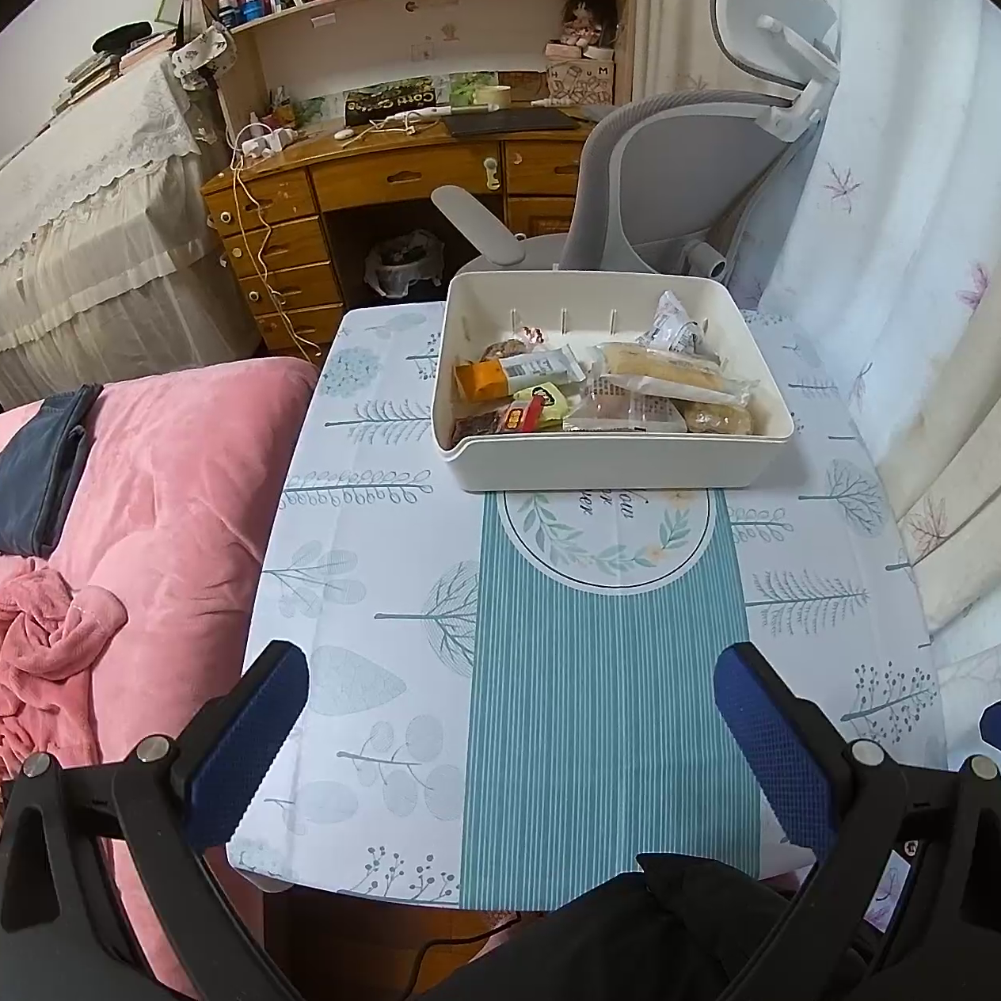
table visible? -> yes
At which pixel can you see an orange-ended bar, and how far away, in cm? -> (x=500, y=377), 47.1 cm
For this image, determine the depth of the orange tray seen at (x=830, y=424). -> I don't see any orange tray in this image.
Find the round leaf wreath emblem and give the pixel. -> (x=604, y=540)
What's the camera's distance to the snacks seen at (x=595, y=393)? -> Looks like 42.3 cm.
